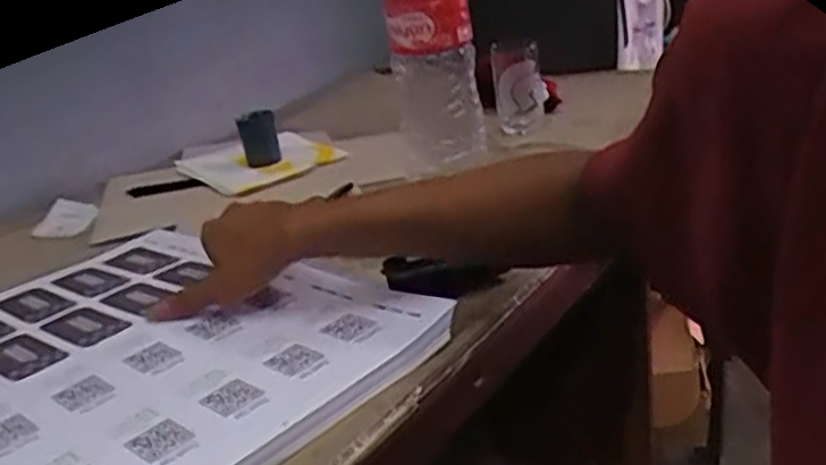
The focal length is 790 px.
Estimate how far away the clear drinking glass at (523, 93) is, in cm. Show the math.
Endpoints: (516, 39), (526, 134)
Real size ≈ 13.3 cm
Size in pixels = √((526 − 516)² + (134 − 39)²) = 96 px
Depth = focal length × real size ÷ size in pixels = 790 × 13.3 ÷ 96 = 109.4 cm
